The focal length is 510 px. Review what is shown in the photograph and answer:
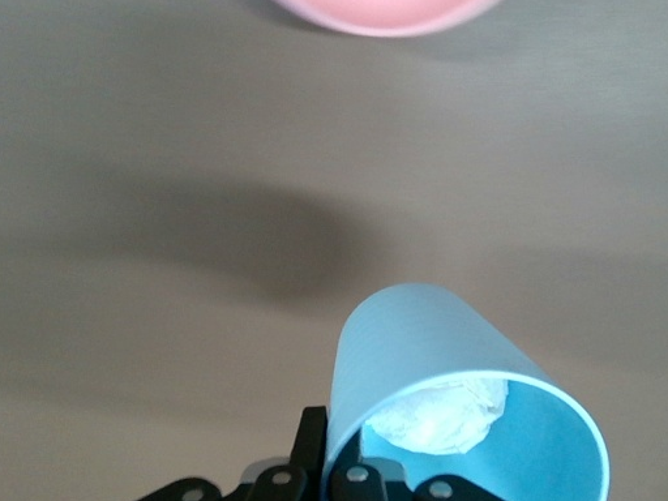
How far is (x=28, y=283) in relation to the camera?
1.026ft

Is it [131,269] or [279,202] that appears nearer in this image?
[279,202]

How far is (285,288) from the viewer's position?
0.30 meters

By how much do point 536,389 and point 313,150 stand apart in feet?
0.54

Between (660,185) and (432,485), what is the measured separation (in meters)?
0.24

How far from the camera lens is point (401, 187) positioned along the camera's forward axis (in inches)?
10.80

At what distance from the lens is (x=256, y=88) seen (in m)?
0.26

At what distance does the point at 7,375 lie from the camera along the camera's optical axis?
0.34 metres

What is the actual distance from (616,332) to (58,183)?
13.35 inches

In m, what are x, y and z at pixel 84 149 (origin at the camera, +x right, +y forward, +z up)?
(-0.133, 0.277, 0.054)

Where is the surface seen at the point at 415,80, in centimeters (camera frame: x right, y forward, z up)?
(4.1, 25.2, 8.6)

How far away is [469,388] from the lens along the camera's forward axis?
17.3cm

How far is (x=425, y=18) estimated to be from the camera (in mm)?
200

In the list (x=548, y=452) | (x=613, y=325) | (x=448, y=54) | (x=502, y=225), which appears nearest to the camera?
(x=548, y=452)

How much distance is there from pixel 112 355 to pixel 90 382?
0.03 m

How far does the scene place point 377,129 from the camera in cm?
26.3

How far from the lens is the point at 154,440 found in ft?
1.18

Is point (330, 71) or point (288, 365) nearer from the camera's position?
point (330, 71)

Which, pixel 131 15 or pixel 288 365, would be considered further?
pixel 288 365

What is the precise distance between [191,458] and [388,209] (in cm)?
23.0

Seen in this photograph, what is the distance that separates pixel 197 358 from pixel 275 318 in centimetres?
6.0

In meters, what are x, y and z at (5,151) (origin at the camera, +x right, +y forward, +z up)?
(-0.176, 0.280, 0.053)

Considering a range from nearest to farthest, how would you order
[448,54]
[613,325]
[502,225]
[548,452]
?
[548,452] < [448,54] < [502,225] < [613,325]
